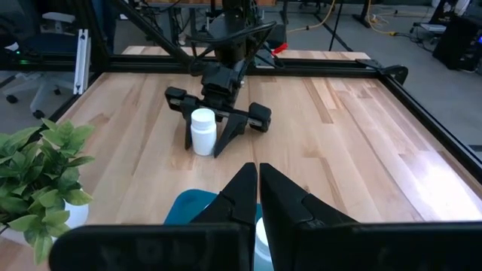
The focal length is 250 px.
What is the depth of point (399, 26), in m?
3.808
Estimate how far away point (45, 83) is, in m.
1.885
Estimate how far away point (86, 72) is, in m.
0.555
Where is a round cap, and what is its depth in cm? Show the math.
Location: (203, 120)
Edges: (191, 119), (215, 119)
Size in the image = 215 − 191 = 24 px
Actual size ≈ 3.5 cm
Distance = focal length × actual size ÷ size in the image = 250 × 3.5 ÷ 24 = 36.5 cm
